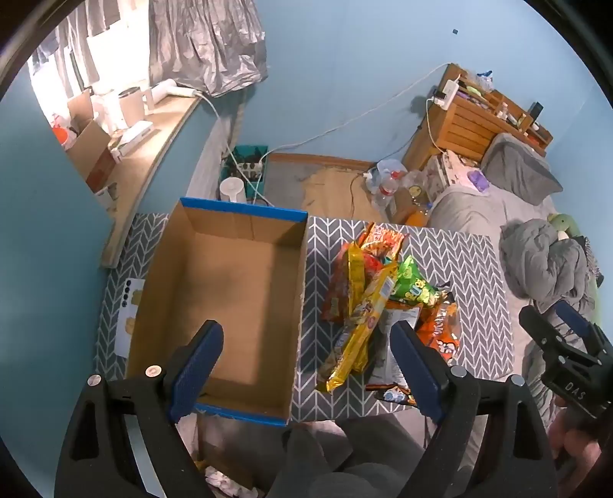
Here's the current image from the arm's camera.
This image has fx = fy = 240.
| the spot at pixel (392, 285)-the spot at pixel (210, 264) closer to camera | the spot at pixel (392, 285) |
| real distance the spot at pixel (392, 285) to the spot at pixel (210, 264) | 32.3 cm |
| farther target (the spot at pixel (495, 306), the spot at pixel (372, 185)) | the spot at pixel (372, 185) |
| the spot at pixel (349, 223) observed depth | 49.4 cm |
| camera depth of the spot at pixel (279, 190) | 140.1 cm |
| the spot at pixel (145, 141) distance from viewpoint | 51.3 cm |
